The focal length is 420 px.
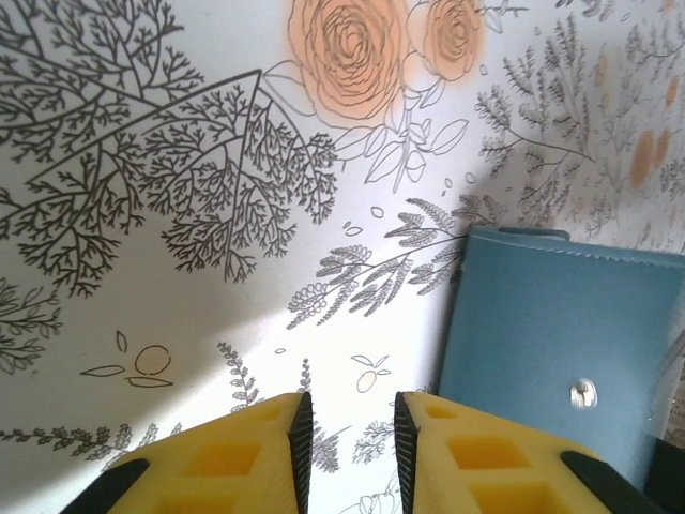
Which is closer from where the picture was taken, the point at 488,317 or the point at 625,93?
the point at 488,317

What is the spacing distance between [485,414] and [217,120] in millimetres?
79

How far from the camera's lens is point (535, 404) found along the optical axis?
14.9 centimetres

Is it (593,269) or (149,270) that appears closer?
(149,270)

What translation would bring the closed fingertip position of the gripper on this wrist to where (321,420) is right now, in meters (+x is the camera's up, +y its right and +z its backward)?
(-0.017, -0.010, -0.038)

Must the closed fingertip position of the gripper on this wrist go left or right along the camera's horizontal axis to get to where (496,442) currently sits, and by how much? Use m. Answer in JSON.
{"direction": "right", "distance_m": 0.023}

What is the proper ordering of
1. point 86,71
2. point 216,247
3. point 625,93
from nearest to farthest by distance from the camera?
point 86,71 → point 216,247 → point 625,93

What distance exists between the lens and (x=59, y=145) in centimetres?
7.1

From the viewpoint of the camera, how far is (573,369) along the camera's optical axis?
14.4 cm

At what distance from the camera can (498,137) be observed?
159mm

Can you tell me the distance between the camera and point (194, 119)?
0.279ft

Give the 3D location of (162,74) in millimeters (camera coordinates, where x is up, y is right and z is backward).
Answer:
(35, -35, -79)

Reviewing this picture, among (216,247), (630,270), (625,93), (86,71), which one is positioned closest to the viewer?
(86,71)

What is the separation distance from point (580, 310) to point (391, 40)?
0.11 m

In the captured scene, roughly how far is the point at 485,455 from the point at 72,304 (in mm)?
80

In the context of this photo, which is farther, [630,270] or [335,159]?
[630,270]

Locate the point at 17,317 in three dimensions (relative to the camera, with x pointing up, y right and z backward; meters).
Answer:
(-0.011, -0.059, -0.073)

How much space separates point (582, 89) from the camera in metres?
0.20

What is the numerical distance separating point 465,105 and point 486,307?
71 mm

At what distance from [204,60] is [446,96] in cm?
8.0

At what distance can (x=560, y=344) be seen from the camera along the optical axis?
144 mm

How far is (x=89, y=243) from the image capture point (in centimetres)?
7.8

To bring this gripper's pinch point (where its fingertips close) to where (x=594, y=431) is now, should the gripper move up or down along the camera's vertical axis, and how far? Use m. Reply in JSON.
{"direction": "down", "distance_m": 0.027}

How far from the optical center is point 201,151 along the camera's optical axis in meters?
0.09

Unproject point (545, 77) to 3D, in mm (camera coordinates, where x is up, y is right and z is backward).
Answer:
(74, 82, -171)

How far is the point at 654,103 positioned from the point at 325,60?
0.27m

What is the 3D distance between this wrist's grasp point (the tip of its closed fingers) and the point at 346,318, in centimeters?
3.8
